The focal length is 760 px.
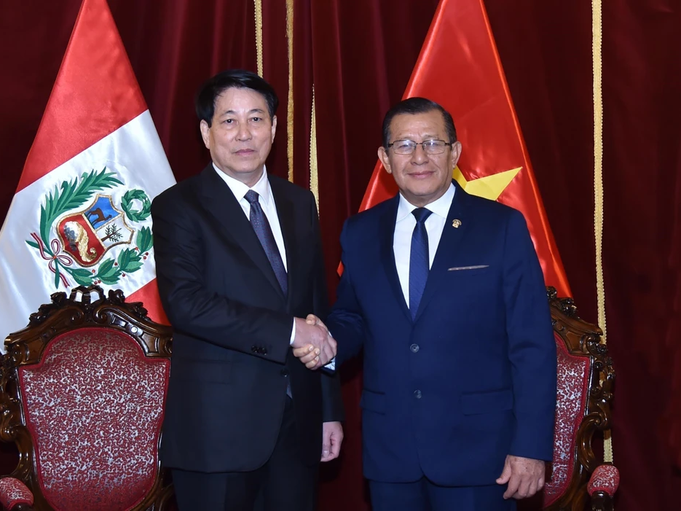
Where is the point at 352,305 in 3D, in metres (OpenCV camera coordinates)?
(0.03, 0.15, 2.28)

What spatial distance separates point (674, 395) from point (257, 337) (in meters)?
1.90

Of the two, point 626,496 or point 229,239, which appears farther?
point 626,496

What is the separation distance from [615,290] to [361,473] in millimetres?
1338

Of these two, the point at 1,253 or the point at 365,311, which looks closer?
the point at 365,311

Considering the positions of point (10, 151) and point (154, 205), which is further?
point (10, 151)

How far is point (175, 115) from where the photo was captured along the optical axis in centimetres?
320

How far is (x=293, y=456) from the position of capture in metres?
2.06

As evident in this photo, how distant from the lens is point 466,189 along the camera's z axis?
117 inches

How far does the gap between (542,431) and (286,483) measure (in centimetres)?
69

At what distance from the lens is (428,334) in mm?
1996

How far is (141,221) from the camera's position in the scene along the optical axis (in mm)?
2914

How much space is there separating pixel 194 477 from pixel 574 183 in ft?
6.54

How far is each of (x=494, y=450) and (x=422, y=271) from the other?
501 mm

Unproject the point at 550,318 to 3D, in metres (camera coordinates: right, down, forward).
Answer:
(0.55, 0.17, 2.01)

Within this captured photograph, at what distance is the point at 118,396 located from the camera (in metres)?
2.61

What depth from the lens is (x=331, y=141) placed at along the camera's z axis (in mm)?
3281

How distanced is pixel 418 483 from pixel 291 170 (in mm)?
1701

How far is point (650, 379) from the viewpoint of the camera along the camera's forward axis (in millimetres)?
3092

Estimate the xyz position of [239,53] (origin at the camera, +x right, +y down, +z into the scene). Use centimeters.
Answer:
(-43, -87, 328)

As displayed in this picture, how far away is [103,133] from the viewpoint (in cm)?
289
